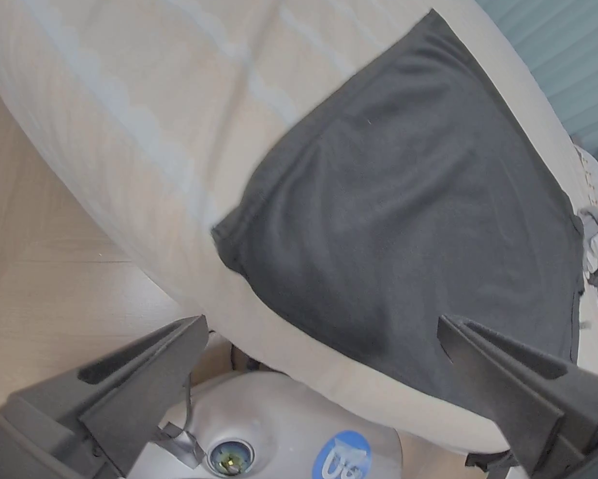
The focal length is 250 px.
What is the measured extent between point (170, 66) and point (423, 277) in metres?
0.199

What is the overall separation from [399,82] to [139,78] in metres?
0.199

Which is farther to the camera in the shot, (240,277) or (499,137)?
(499,137)

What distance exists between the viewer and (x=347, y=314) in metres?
0.134

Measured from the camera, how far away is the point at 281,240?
0.409ft

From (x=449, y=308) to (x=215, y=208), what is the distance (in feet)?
0.543

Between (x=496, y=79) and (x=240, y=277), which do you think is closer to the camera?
(x=240, y=277)

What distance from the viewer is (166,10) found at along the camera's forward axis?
110mm

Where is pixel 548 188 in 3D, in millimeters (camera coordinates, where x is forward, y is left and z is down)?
(328, -462, -76)

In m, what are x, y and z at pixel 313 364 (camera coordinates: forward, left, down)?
(0.140, -0.008, 0.072)

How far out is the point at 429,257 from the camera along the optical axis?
0.159 metres

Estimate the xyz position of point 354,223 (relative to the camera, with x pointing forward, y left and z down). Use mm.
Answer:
(140, -31, -9)

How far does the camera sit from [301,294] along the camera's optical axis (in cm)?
12.7

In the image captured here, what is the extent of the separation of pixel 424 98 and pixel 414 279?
6.59 inches

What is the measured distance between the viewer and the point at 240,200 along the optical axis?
0.120 meters

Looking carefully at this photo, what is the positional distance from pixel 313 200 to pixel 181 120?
80mm

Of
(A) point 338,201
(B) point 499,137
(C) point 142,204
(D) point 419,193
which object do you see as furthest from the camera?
(B) point 499,137

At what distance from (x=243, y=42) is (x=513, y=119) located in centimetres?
44.7

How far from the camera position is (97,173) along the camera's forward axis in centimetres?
10.8

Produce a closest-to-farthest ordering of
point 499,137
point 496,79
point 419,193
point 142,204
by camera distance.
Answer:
point 142,204 → point 419,193 → point 499,137 → point 496,79

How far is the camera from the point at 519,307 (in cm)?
20.9

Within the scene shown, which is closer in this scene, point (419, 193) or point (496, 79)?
point (419, 193)

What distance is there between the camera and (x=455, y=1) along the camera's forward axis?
406 mm
